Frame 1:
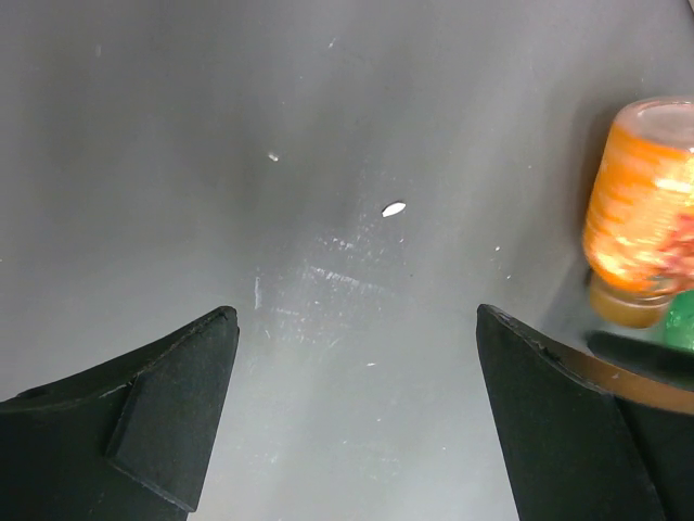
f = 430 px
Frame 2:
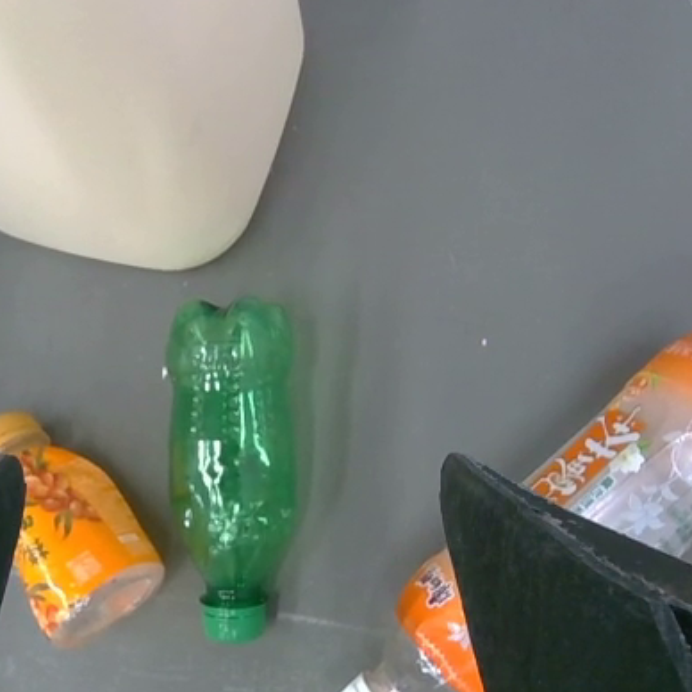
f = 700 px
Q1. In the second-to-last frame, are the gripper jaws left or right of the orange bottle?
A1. left

